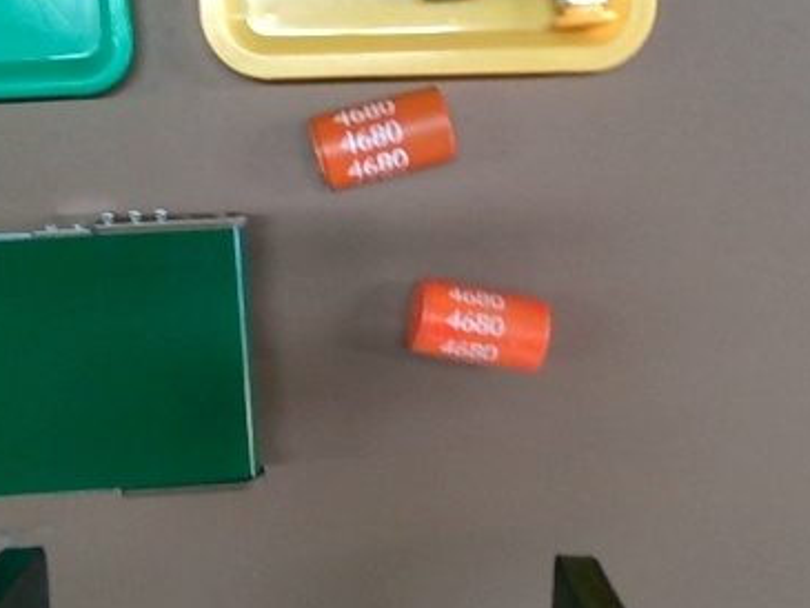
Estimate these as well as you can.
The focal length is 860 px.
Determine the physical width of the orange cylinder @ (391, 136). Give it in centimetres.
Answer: 4.5 centimetres.
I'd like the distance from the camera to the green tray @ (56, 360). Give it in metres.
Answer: 0.479 metres.
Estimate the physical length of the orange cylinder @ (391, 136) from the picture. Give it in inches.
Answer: 3.1 inches.
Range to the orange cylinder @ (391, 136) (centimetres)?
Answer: 49.7 centimetres.
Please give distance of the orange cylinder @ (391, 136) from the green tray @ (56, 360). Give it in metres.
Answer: 0.228 metres.
